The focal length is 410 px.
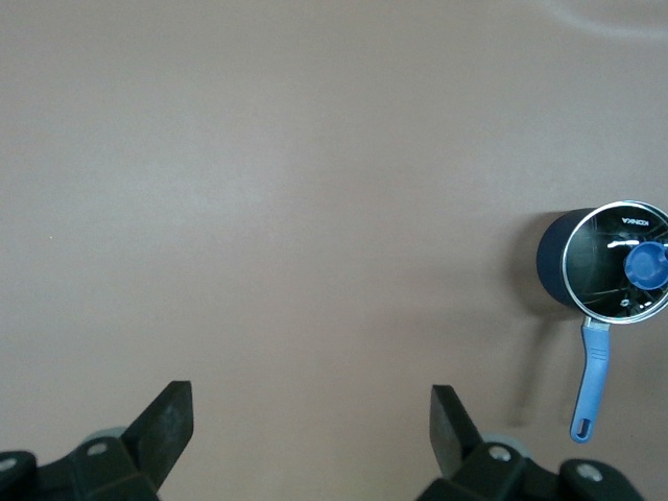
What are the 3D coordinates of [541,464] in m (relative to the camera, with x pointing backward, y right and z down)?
(-0.667, 0.339, 0.350)

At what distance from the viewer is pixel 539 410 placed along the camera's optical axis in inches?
26.02

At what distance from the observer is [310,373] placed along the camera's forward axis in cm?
65.4

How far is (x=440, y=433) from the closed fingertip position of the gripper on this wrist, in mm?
52

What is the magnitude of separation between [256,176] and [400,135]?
0.233m

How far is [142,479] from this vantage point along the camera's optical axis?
0.288 ft

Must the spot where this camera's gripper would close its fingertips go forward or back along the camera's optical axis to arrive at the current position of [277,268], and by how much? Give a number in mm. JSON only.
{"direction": "forward", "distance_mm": 477}

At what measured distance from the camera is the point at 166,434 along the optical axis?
0.129m

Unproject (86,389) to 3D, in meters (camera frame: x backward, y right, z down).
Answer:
(-0.655, -0.410, 0.220)

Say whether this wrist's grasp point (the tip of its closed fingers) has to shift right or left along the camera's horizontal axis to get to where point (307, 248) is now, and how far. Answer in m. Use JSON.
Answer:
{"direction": "left", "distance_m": 0.037}

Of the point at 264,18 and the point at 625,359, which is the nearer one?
the point at 264,18

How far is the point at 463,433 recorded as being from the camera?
11.6 cm

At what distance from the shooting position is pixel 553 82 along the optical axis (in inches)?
24.54

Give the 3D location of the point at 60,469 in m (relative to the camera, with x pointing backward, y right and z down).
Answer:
(-0.104, -0.072, 0.056)

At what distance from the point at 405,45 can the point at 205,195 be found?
1.271ft

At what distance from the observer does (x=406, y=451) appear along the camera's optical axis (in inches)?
26.17

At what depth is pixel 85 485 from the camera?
9.1 centimetres

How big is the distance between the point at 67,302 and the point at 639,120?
3.120 feet

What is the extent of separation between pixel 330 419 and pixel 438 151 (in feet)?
1.518

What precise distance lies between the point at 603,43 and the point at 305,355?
674 millimetres

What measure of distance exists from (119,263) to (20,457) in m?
0.603

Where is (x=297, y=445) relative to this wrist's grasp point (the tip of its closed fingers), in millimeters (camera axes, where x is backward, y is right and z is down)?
(-499, -54, 251)

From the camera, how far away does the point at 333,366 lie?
654 mm
